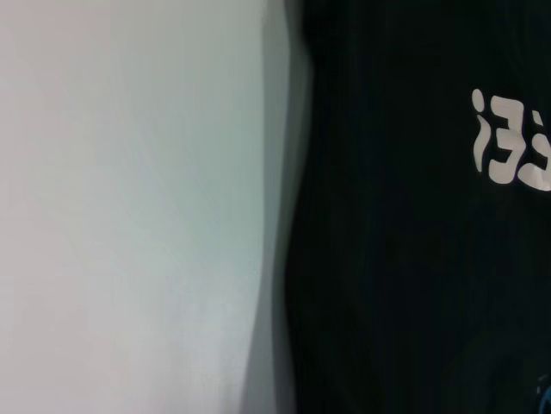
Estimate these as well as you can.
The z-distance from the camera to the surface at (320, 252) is 19.4 centimeters.
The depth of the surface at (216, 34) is 17.3 centimeters.
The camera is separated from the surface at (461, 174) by 28.3 centimeters.
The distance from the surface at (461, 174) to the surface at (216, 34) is 16.8 centimeters.
